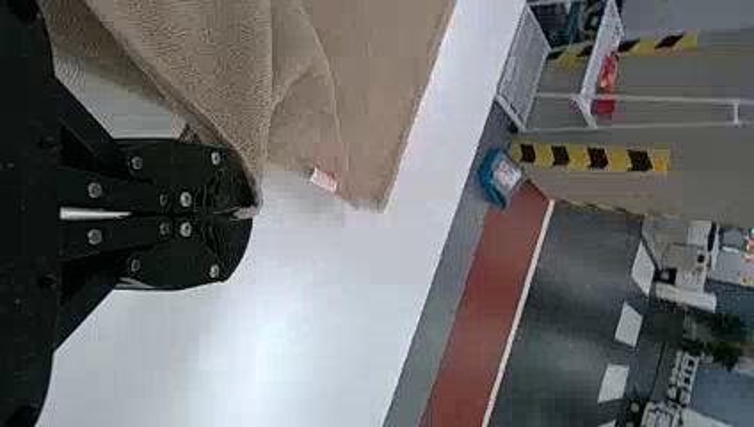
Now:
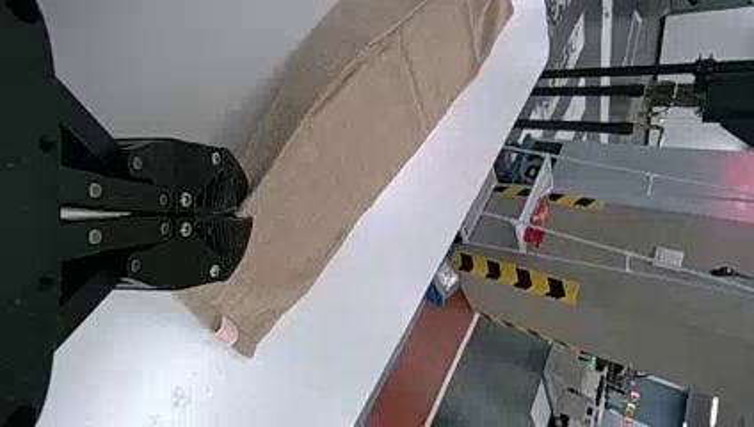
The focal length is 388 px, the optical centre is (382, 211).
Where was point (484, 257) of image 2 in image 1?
[547, 143]
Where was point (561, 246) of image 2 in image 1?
[640, 112]
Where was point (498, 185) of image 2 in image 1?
[552, 51]
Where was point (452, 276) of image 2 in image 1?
[514, 173]
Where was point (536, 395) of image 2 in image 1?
[635, 260]
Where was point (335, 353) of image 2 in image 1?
[316, 408]
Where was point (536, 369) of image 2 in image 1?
[632, 233]
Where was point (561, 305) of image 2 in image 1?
[648, 178]
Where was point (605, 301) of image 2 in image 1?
[706, 165]
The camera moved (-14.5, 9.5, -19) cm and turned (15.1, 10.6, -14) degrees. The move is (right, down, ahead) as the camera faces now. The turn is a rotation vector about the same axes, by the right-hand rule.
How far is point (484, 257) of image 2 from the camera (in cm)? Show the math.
In image 1: (547, 143)
Lens distortion: small
Without the rotation = (547, 143) rotated by (-15.1, -10.6, 14) degrees = (467, 277)
Shift in y = 277 - 257 = 20 px
Pixels from centre = 277 - 211 = 66 px
Depth = (focal length · move down - pixels from centre · move ahead) / shift = (388 · 9.5 - 66 · (-19)) / 20 = (3686 - (-1254)) / 20 = 4940 / 20 = 247.0 cm
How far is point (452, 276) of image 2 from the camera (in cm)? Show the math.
In image 1: (514, 173)
Lens distortion: small
Without the rotation = (514, 173) rotated by (-15.1, -10.6, 14) degrees = (432, 298)
Shift in y = 298 - 276 = 22 px
Pixels from centre = 298 - 211 = 87 px
Depth = (focal length · move down - pixels from centre · move ahead) / shift = (388 · 9.5 - 87 · (-19)) / 22 = (3686 - (-1653)) / 22 = 5339 / 22 = 242.7 cm
